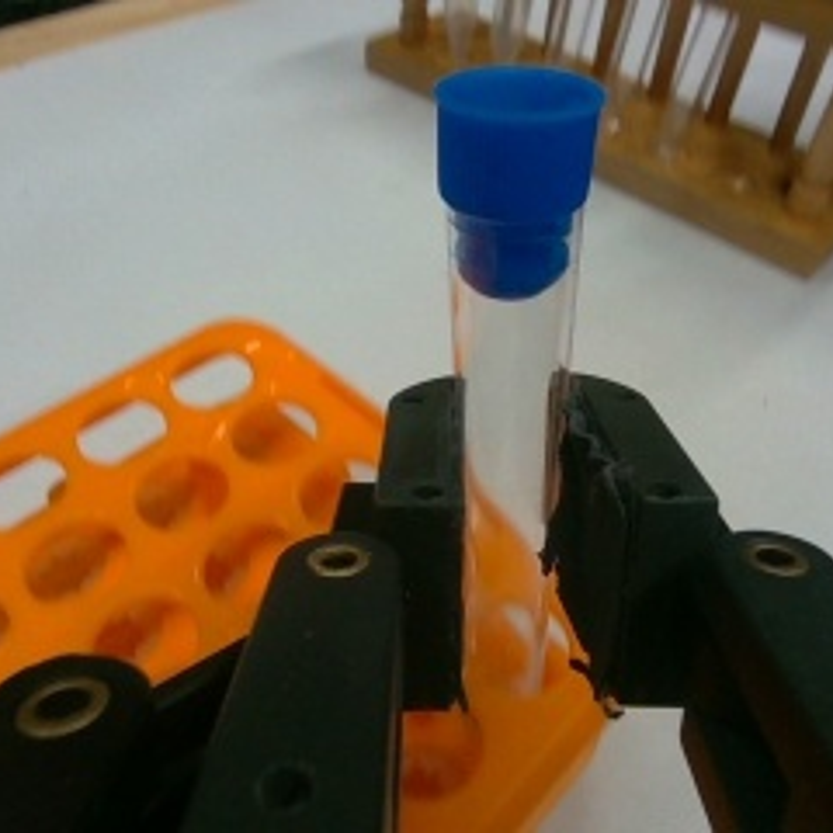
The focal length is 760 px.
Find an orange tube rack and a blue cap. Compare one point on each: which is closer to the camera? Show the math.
Orange tube rack: pixel (53, 522), depth ≈ 14.2 cm
Blue cap: pixel (518, 140), depth ≈ 6.2 cm
Compare the depths: 6.2 < 14.2
Closer to the camera: blue cap
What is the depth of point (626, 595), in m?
0.079
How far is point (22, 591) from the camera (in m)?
0.132
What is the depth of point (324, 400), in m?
0.165
